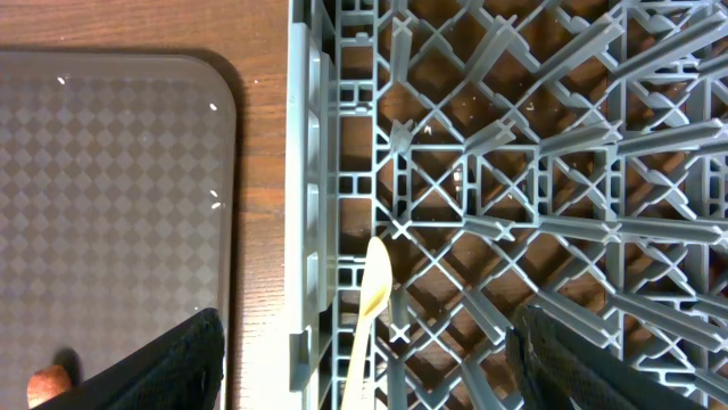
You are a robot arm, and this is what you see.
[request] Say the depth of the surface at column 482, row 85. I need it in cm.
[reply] Approx. 26.2 centimeters
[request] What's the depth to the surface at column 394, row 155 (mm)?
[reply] Approx. 268 millimeters
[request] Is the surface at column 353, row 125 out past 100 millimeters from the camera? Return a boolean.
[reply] True
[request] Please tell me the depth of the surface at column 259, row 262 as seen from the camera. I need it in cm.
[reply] Approx. 29.1 centimeters
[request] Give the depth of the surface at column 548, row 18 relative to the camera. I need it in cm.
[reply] Approx. 26.6 centimeters
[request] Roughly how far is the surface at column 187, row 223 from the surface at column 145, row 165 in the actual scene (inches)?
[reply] Approx. 2.3 inches
